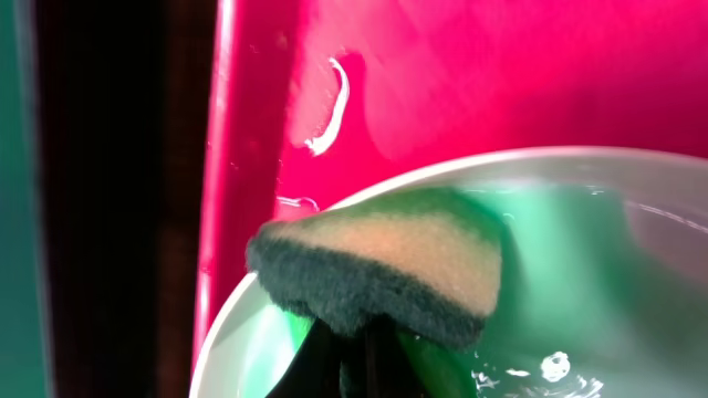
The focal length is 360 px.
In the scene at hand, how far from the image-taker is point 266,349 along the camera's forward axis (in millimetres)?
100

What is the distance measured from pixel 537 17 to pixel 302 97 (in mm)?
60

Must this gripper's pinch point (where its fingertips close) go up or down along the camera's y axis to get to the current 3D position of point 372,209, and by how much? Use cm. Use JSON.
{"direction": "up", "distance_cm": 3.1}

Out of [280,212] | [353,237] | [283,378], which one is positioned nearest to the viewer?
[283,378]

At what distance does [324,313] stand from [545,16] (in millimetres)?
85

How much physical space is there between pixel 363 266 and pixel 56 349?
0.430 feet

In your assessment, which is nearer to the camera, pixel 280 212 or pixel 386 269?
pixel 386 269

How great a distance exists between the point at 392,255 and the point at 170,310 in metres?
0.085

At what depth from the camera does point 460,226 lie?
84 millimetres

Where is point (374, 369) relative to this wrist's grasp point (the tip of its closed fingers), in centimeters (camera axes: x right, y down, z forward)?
(0.5, -0.3, -3.0)

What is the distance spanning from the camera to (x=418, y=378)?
61mm

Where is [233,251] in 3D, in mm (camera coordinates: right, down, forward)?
(-34, 15, 101)

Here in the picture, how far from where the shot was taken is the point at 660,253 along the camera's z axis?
0.265ft

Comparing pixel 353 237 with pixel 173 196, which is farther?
pixel 173 196

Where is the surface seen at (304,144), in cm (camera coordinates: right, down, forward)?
(-1.4, -1.5, 9.9)

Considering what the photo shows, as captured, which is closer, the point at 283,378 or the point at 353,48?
the point at 283,378

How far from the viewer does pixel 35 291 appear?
0.422 ft

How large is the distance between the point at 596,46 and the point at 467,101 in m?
0.030

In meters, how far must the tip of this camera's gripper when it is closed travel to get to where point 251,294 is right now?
0.028

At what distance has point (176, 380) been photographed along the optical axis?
128 mm

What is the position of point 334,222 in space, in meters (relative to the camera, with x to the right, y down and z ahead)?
(-0.005, 0.005, 0.084)

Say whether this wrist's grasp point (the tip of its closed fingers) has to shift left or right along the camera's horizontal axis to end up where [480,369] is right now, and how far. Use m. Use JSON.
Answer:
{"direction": "right", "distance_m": 0.035}

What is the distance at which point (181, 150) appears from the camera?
0.107m

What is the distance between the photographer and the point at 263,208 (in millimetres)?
103

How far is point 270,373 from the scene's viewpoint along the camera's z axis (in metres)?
0.100

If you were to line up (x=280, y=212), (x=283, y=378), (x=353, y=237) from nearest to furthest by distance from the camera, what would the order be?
(x=283, y=378)
(x=353, y=237)
(x=280, y=212)

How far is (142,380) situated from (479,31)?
157 millimetres
